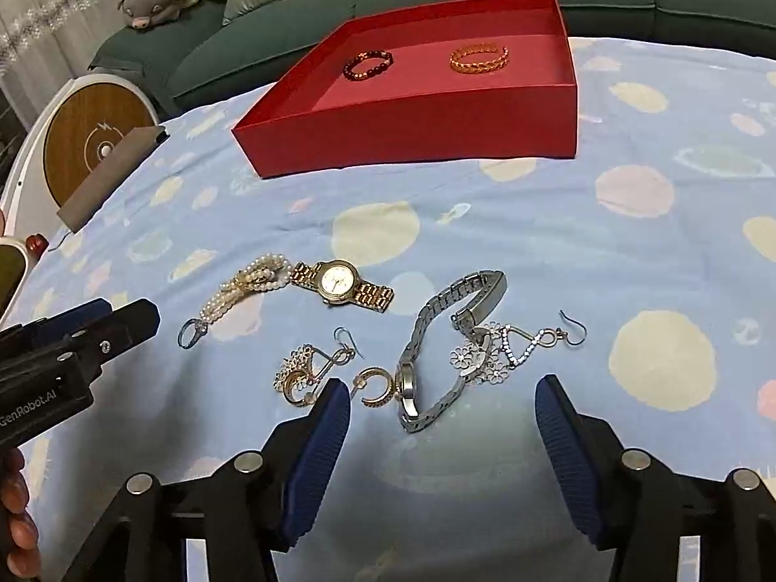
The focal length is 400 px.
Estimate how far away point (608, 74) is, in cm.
28.3
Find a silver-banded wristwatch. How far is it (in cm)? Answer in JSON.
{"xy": [487, 286], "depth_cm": 17.4}
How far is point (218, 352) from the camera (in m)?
0.194
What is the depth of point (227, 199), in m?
0.289
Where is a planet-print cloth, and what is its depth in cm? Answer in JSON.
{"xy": [746, 234], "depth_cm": 16.5}
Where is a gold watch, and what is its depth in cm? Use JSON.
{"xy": [336, 280], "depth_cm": 19.7}
